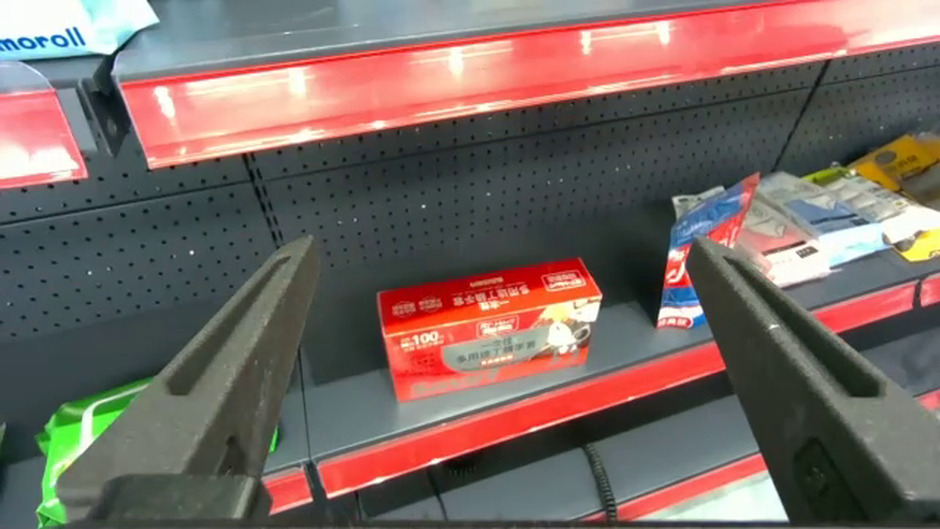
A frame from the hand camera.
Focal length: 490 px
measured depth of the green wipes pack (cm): 50.1
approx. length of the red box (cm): 23.7
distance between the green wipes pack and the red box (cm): 45.0
